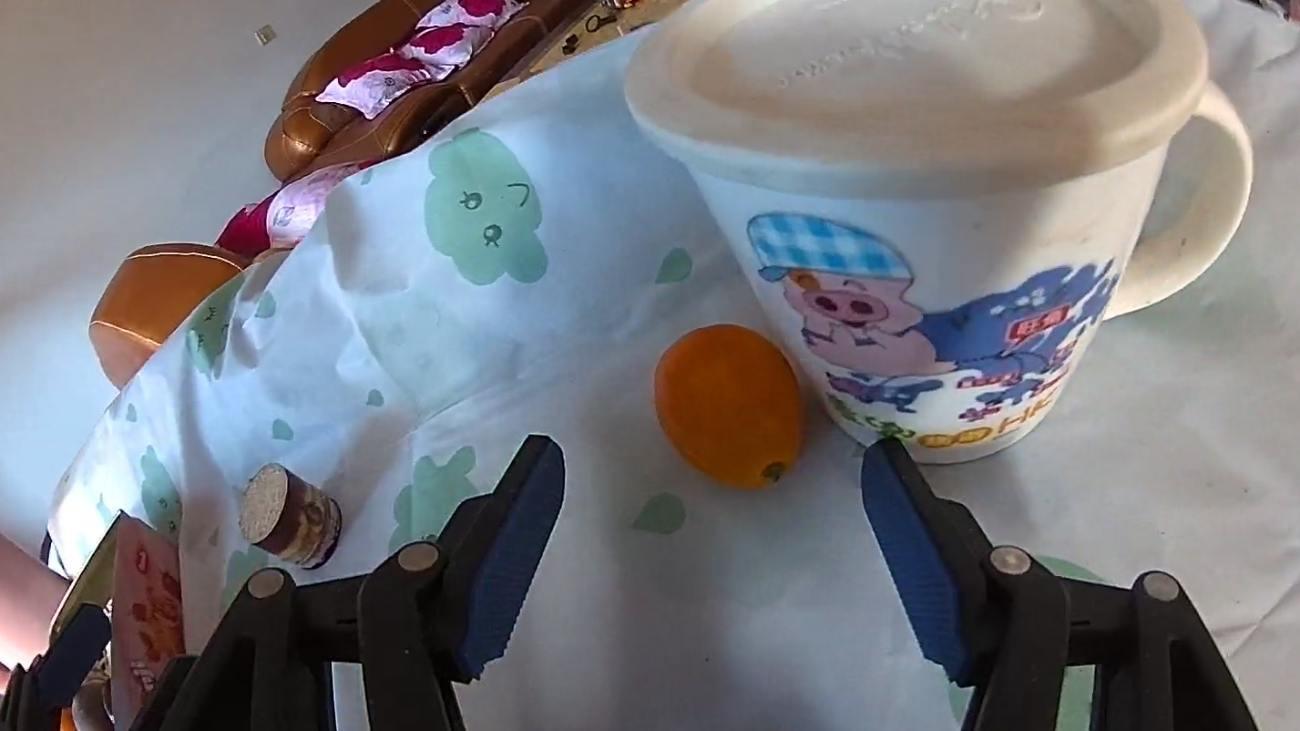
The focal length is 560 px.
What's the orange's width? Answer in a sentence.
The width of the orange is 35 mm.
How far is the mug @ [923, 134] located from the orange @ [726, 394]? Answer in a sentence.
The actual distance between the mug @ [923, 134] and the orange @ [726, 394] is close to 82 mm.
